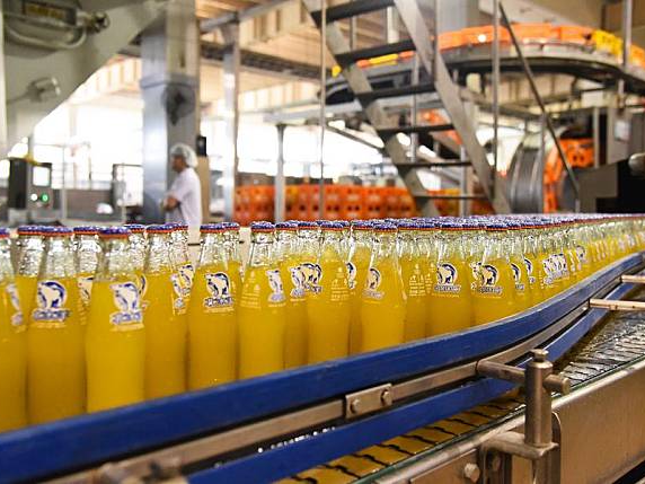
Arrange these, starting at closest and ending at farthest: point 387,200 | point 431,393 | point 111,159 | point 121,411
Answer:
point 121,411
point 431,393
point 387,200
point 111,159

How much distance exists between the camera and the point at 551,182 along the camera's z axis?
704 cm

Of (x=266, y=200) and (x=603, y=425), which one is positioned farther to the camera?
(x=266, y=200)

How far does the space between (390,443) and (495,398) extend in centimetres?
32

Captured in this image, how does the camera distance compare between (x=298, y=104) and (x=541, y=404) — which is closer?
(x=541, y=404)

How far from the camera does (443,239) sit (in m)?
1.36

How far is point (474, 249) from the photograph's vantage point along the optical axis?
4.54 ft

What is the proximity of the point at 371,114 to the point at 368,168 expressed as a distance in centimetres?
779

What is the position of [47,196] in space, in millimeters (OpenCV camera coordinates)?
(-2813, -462, 6661)

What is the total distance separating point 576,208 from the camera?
17.9 ft

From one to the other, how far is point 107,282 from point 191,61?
16.5 feet

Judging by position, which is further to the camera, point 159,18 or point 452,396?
point 159,18

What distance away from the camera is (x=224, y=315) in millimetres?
1050

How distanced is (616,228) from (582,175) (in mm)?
2075

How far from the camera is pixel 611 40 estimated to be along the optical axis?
6090mm

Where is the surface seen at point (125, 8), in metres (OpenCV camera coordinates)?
(-1.12, -1.32, 3.68)

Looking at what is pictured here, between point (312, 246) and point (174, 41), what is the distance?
4692mm

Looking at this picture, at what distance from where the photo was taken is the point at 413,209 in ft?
22.3

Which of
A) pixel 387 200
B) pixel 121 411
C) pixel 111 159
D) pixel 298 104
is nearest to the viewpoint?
pixel 121 411

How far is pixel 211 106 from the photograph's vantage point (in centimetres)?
1753

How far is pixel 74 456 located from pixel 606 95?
9.14 meters

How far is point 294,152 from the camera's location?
2110 cm

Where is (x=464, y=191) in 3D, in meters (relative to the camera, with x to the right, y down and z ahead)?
(1.27, -0.46, 5.82)
